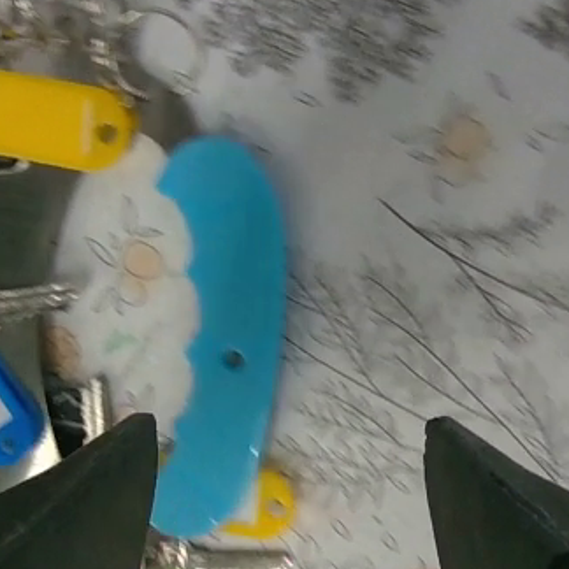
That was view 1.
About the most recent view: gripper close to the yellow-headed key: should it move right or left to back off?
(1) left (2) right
2
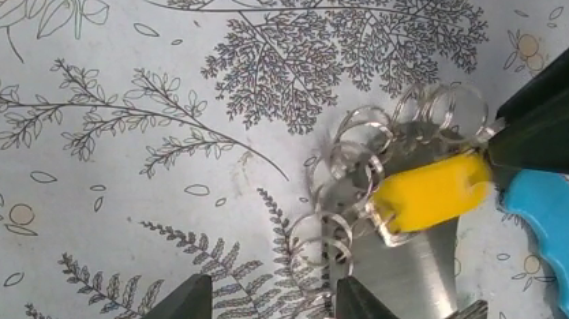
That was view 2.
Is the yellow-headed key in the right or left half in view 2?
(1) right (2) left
1
